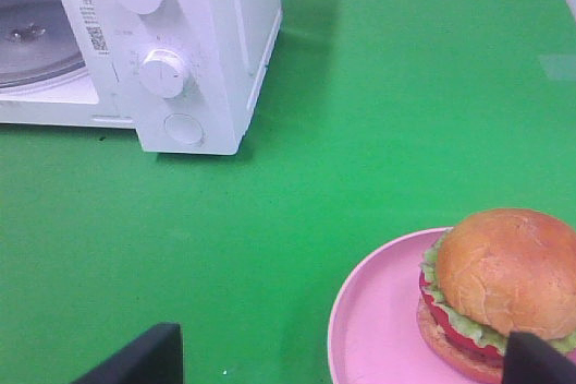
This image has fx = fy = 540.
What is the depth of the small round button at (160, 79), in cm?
44.6
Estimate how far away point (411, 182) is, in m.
0.531
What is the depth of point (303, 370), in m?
0.405
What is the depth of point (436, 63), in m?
0.663
